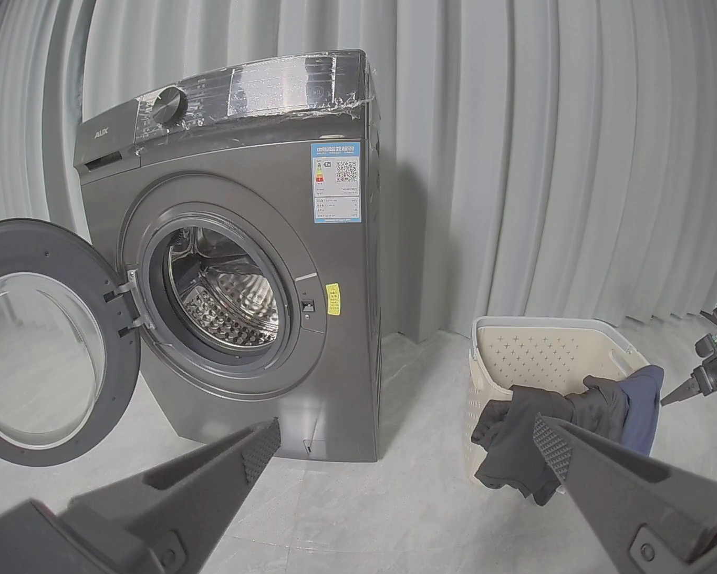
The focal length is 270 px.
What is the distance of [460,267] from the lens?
1020 mm

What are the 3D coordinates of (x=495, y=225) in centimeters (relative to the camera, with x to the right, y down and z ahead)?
(48.5, -22.5, 88.2)

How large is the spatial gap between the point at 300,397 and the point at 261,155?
44.8 centimetres

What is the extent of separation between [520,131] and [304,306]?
3.085 ft

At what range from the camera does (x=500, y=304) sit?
105.4 centimetres

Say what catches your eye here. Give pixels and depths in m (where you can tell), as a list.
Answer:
- drum (218, 288): 0.803 m
- door (28, 340)

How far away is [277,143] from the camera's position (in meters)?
0.346

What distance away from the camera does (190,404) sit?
2.006 feet

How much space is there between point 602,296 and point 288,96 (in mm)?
1514

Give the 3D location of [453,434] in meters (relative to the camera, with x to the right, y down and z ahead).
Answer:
(0.260, 0.428, 0.692)

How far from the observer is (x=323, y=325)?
463 millimetres

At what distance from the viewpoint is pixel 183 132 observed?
347 mm

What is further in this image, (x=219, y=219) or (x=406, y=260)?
(x=406, y=260)

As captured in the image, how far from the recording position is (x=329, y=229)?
1.280 ft

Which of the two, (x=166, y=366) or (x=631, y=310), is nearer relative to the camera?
(x=166, y=366)

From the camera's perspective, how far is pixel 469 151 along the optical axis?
0.840 meters

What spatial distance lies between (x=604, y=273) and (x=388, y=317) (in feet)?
3.234

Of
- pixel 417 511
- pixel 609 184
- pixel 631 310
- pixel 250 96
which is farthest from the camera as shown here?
pixel 631 310
